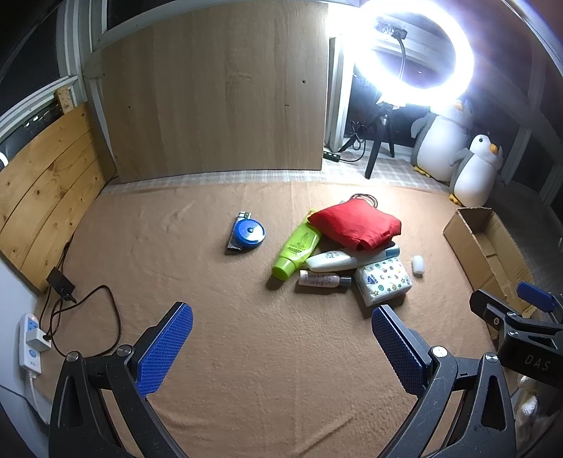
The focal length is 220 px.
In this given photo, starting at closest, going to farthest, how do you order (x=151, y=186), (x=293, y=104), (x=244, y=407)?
(x=244, y=407) < (x=293, y=104) < (x=151, y=186)

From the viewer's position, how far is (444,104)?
1.186ft

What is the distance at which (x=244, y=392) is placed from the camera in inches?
7.93

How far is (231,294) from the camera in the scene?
28.5 cm

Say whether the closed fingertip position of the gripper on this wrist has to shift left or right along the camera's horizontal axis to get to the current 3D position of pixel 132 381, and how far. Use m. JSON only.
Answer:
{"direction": "left", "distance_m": 0.049}

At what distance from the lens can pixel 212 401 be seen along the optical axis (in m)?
0.191

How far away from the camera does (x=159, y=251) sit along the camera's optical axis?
12.90 inches

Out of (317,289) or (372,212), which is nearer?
(317,289)

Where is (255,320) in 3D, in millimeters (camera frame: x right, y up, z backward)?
(-34, -101, -261)

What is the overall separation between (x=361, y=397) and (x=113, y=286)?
402 millimetres

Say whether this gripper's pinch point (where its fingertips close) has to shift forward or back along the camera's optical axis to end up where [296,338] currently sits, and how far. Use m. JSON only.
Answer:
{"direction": "forward", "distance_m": 0.117}

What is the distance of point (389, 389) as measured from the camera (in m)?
0.196

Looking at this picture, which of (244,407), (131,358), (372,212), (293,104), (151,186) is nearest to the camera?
(131,358)

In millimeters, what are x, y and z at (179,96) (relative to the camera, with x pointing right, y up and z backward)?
(-224, 311, -354)

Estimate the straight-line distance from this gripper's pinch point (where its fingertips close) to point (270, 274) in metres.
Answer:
0.176

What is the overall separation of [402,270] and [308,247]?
14.5 centimetres

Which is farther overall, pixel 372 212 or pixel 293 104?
pixel 293 104

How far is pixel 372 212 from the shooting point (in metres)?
0.318

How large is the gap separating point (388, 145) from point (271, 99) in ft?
1.265

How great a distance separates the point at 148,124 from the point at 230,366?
51.8 cm

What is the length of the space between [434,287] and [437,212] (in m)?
0.209

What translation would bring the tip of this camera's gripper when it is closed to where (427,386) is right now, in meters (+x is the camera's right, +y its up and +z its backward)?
(0.047, -0.013, 0.084)

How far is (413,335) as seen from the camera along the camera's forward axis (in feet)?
0.245

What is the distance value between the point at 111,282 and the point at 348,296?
0.385 metres

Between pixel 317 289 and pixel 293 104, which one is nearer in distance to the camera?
pixel 317 289

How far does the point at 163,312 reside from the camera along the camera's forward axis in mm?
260

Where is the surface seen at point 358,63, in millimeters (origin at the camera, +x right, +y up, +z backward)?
(172, 402, -349)
